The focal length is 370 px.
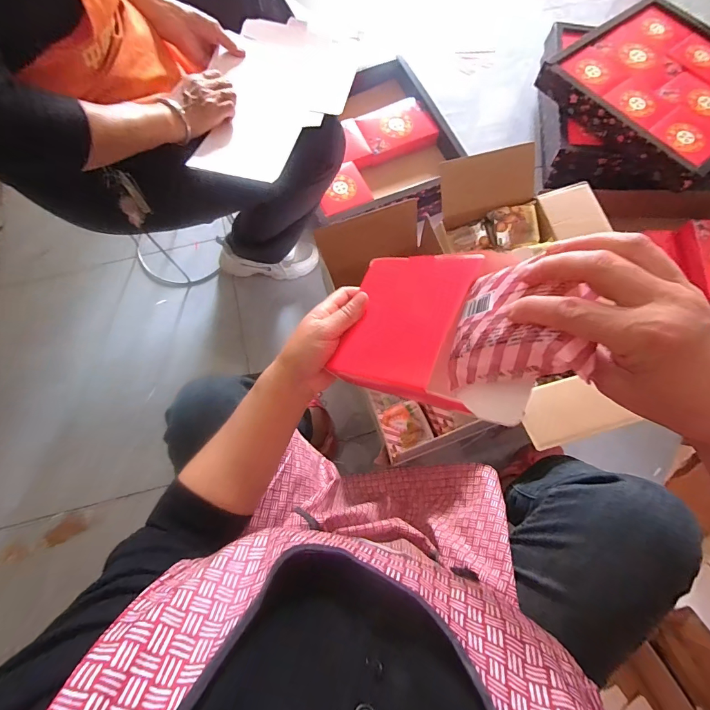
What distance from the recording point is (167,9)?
1.885 feet

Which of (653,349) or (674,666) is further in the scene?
(674,666)

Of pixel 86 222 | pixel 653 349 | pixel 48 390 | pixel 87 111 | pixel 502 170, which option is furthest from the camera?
pixel 48 390

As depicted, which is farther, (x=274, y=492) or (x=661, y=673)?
(x=661, y=673)

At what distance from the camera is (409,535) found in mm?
475

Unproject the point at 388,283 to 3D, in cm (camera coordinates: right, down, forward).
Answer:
(3.3, -7.0, 36.0)

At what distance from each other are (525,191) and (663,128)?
1.246 ft

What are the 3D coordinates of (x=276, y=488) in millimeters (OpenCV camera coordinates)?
(-97, 163, 454)

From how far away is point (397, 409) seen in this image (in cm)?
70.3

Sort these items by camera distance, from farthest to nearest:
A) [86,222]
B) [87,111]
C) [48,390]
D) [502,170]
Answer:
[48,390]
[502,170]
[86,222]
[87,111]

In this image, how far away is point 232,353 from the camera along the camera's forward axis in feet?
3.106

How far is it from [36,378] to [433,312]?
103.6 cm

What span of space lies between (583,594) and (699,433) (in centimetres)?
25.7

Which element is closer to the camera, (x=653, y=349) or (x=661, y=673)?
(x=653, y=349)

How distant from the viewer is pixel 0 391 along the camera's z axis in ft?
2.961

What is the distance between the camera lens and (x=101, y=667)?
173 millimetres

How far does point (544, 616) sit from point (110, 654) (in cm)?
39.9

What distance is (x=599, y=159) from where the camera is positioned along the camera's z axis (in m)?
0.908

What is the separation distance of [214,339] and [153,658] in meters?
0.821

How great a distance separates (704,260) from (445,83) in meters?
0.942

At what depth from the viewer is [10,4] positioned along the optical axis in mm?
397

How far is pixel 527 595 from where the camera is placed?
408 mm

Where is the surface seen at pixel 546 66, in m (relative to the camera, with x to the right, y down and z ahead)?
(0.453, -0.686, 0.879)
